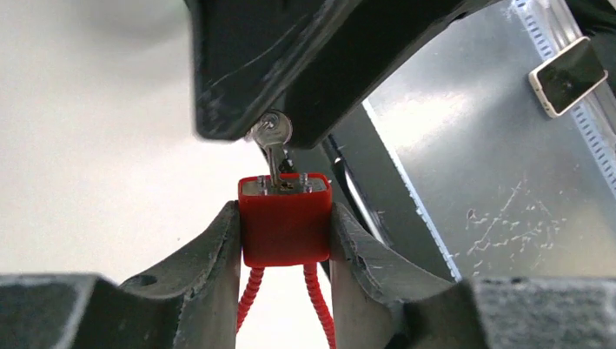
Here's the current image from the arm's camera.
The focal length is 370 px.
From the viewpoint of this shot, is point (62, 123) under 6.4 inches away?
No.
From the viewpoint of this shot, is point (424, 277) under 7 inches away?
Yes.
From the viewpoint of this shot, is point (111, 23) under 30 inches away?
Yes.
